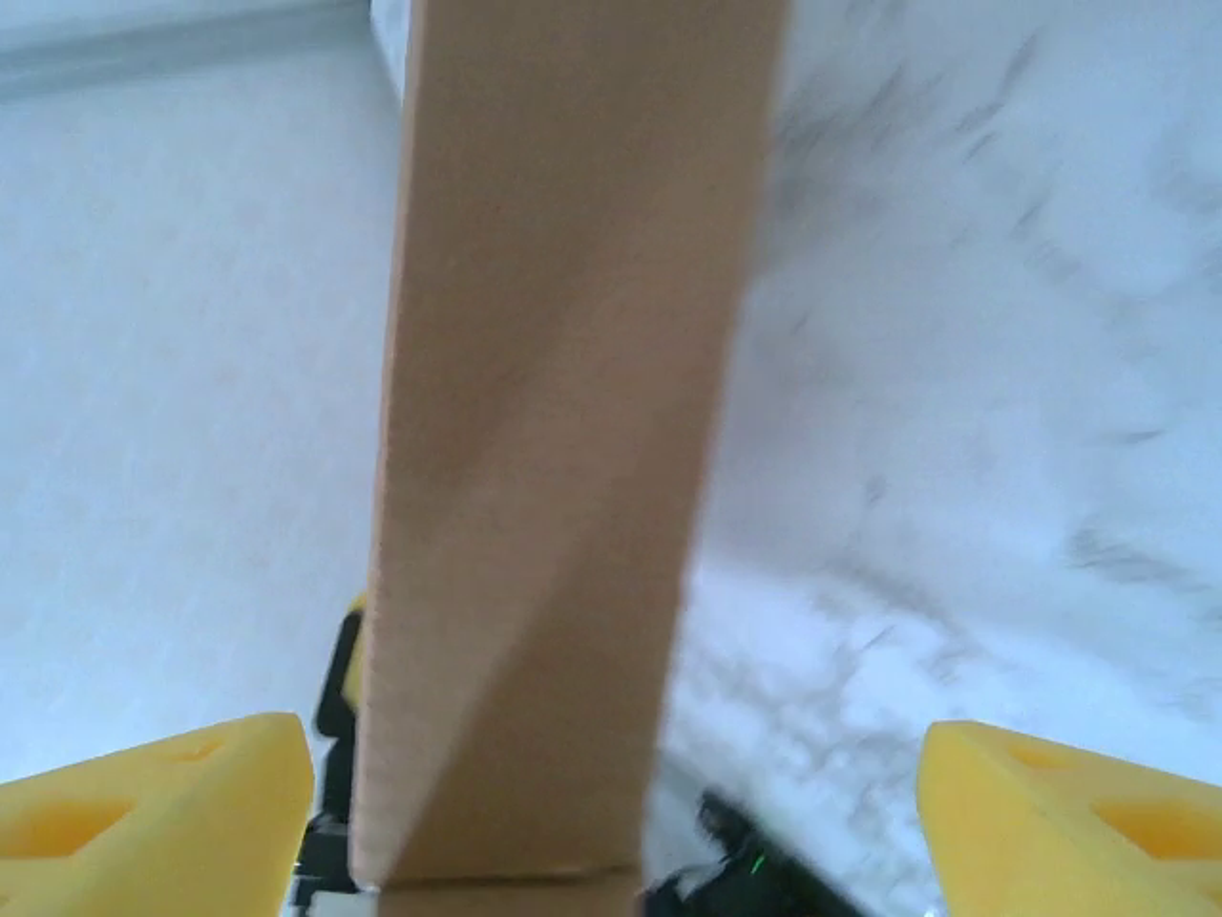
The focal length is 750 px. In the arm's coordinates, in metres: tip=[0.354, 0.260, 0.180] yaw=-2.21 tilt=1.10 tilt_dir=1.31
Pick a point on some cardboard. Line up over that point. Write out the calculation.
Cardboard: at (583, 148)
Spot straight below the gripper: right of the picture
Gap right in the picture ≈ -0.055 m
Gap up in the picture ≈ 0.052 m
Picture right, in the arm's axes = (cos(yaw), sin(yaw)) = (cos(-2.21), sin(-2.21)) = (-0.597, -0.803)
Picture up, in the arm's axes = (-sin(yaw), cos(yaw)) = (0.803, -0.597)
Move = gap right × picture right + gap up × picture up = -0.055 × (-0.597, -0.803) + 0.052 × (0.803, -0.597) = (0.075, 0.013) m
New position = tip + move = (0.354, 0.260) + (0.075, 0.013) = (0.429, 0.273) m
Length of the move = √(0.075² + 0.013²) = 0.076 m
Already lined up (within 0.02 m)? 0.076 ≥ 0.02, so no
